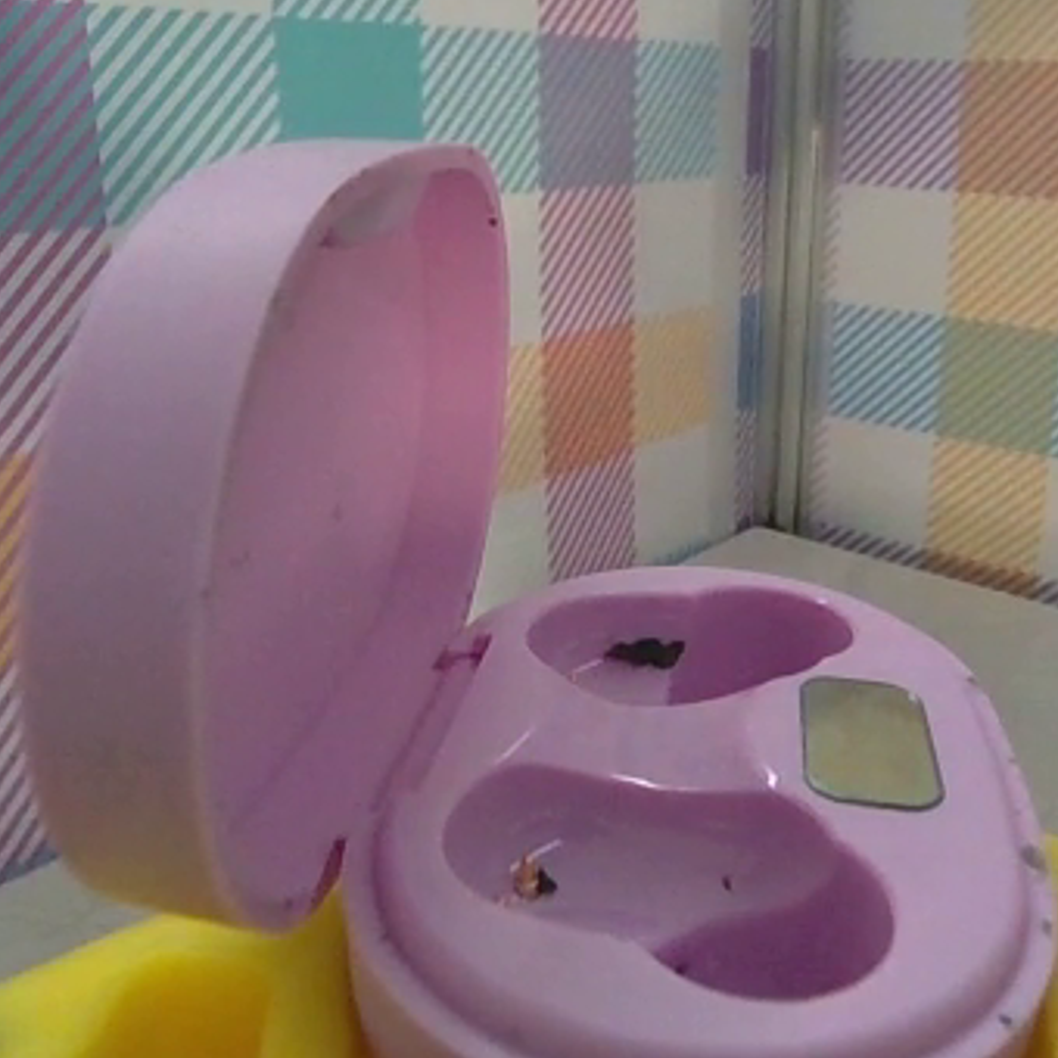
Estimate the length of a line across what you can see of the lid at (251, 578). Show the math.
Actual span ≈ 4.1 cm
Edge pixels: (208, 916), (307, 145)
Span in the image = √((307 - 208)² + (916 - 145)²) = 777 px
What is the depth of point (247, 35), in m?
0.542
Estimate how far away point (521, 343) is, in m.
0.722
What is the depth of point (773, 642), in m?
0.100
